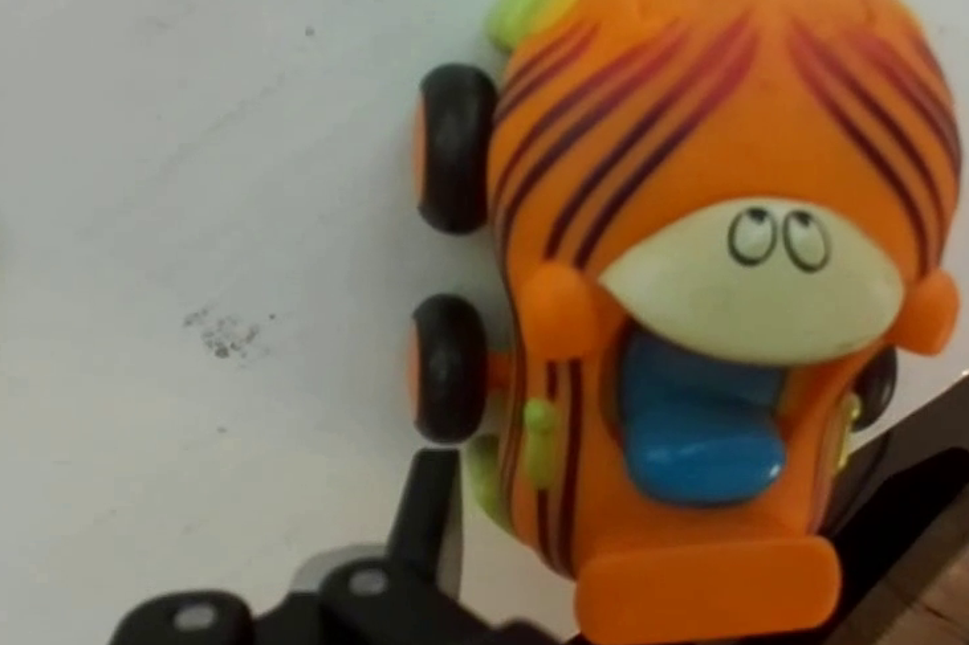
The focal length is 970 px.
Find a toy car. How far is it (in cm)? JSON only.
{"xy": [700, 163], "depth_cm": 14.2}
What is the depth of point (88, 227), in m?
0.180
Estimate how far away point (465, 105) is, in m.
0.165
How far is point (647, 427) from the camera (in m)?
0.153
